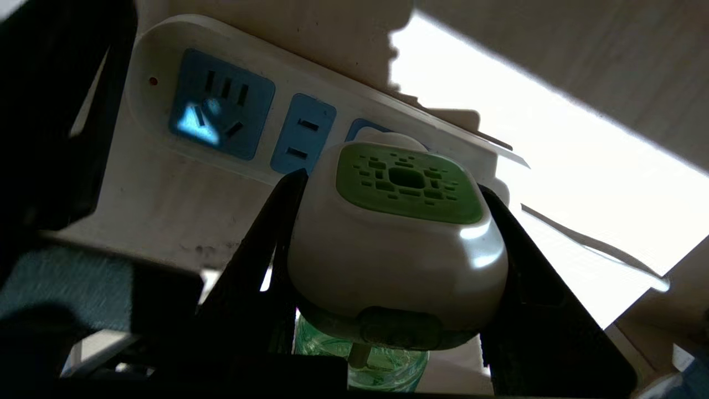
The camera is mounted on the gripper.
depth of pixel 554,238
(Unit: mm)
205 millimetres

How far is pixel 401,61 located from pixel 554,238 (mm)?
135 millimetres

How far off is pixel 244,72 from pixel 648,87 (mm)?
184 millimetres

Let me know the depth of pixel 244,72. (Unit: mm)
131 millimetres

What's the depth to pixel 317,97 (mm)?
136 millimetres

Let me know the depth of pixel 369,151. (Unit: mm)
97 millimetres

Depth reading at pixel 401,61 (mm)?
154 millimetres

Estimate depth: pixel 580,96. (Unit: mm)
168 millimetres

